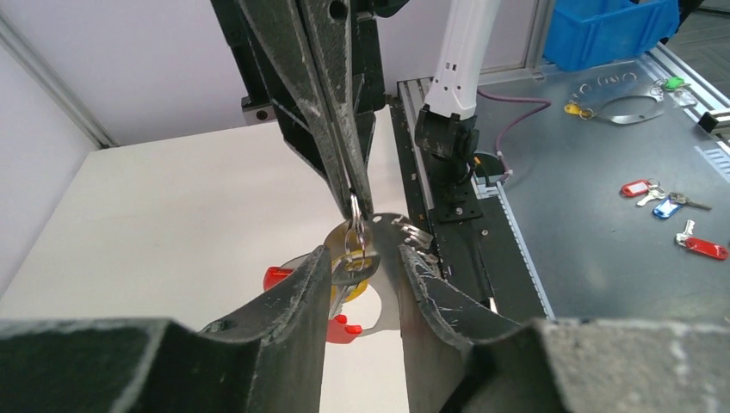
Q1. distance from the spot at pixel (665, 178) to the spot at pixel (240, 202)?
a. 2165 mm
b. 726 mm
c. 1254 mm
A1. b

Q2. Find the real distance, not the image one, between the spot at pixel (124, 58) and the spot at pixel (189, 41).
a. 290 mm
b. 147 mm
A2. b

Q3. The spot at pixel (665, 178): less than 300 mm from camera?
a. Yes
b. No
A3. b

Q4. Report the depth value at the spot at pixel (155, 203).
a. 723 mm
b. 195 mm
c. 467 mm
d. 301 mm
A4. a

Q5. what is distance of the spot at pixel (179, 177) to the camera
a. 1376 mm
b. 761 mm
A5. b

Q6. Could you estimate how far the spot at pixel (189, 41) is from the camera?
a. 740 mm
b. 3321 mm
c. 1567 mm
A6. a

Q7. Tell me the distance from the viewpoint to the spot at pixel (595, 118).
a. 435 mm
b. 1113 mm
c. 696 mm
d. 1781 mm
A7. c

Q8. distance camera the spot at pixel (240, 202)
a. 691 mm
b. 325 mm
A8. a

